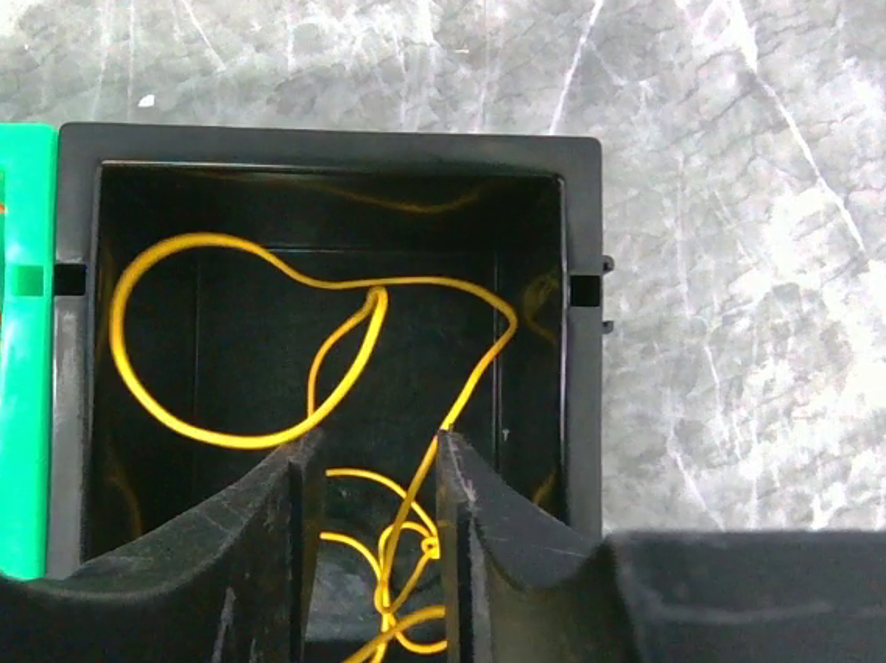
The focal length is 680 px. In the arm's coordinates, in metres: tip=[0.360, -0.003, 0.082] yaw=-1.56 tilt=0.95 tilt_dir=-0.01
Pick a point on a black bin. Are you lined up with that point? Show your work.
Black bin: at (363, 203)
Where the gripper would land, going straight down: (383, 437)
Error right in the image ≈ -0.004 m
Error up in the image ≈ 0.060 m
Image right, in the arm's axes = (cos(yaw), sin(yaw)) = (cos(-1.56), sin(-1.56)) = (0.011, -1.000)
Image up, in the arm's axes = (-sin(yaw), cos(yaw)) = (1.000, 0.011)
Move = error right · image right + error up · image up = -0.004 · (0.011, -1.000) + 0.060 · (1.000, 0.011) = (0.060, 0.005) m
New position = tip + move = (0.360, -0.003) + (0.060, 0.005) = (0.420, 0.002) m
Length of the move = √(0.060² + 0.005²) = 0.060 m
Lined up (within 0.02 m)? 0.060 ≥ 0.02, so no
